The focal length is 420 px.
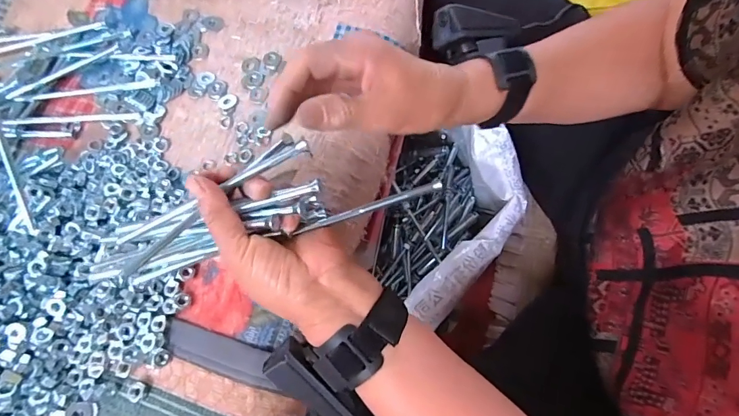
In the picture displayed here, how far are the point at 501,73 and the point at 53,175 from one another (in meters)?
0.402

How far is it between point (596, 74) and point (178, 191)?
0.367 meters

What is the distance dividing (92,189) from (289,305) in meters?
0.240

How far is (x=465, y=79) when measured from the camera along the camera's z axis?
0.973ft

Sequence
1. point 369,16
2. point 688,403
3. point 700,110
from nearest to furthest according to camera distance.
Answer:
point 688,403
point 700,110
point 369,16

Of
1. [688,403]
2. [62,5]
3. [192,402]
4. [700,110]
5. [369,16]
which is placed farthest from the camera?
[62,5]

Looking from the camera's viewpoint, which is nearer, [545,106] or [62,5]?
[545,106]

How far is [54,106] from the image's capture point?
0.424 meters

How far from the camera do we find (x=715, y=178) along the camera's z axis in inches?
9.56

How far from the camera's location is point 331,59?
0.875ft

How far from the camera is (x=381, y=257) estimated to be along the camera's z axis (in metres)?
0.572

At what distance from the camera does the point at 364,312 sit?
27.4 cm

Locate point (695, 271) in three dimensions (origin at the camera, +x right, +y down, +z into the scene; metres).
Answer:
(0.210, 0.041, 0.269)

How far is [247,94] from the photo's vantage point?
416mm

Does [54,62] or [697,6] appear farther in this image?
[54,62]

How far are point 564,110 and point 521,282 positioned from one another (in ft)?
0.836

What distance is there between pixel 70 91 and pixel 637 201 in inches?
20.58

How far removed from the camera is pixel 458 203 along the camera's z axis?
1.773 ft

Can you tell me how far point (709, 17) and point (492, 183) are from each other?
8.63 inches

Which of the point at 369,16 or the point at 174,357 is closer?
the point at 174,357

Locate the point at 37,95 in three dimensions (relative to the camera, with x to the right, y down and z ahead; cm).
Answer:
(-32.9, -11.2, 41.4)

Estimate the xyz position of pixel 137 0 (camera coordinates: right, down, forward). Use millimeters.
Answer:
(-253, -226, 455)

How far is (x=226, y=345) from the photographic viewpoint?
1.091 ft
